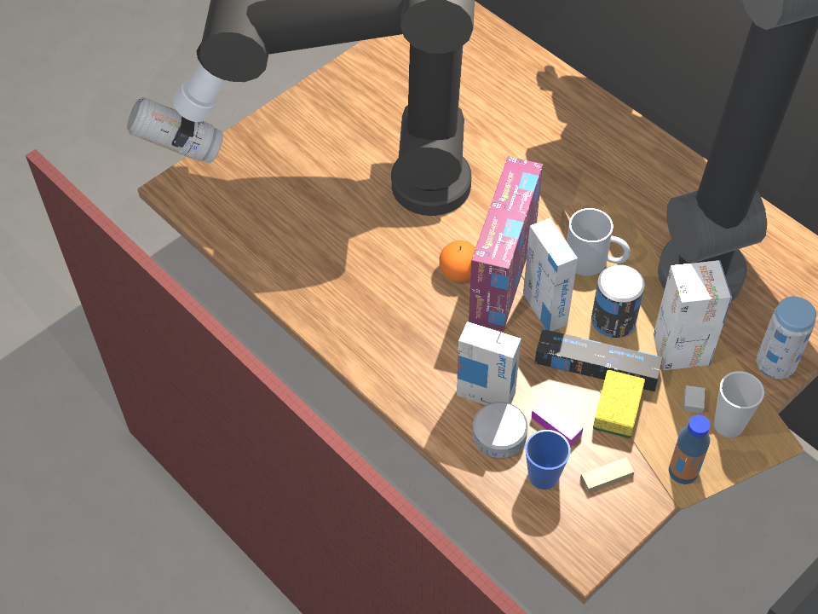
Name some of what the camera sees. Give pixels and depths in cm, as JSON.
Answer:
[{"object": "can", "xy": [499, 430], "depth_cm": 199.5}]

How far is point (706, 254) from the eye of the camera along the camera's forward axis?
80.51 inches

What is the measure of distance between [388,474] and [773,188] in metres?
0.991

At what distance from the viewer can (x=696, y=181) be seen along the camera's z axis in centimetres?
232.6

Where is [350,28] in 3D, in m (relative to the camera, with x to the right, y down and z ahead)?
(-0.090, -0.428, 1.992)

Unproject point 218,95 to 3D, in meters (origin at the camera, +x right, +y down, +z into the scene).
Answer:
(-0.502, -0.559, 3.418)

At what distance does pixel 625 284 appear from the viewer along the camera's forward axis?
2056 millimetres

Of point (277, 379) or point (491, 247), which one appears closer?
point (277, 379)

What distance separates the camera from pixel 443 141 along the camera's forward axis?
2.171m

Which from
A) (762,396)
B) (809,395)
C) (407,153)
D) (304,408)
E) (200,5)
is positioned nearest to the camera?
(304,408)

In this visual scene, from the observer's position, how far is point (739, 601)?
8.496 ft

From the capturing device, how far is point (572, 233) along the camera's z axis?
7.024 feet

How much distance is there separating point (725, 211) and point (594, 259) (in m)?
0.258

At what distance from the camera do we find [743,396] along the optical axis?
6.566ft

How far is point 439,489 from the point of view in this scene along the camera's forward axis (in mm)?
2742

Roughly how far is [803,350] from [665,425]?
24.8cm

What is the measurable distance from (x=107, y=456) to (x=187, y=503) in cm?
21.5

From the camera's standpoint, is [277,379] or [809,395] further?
[809,395]
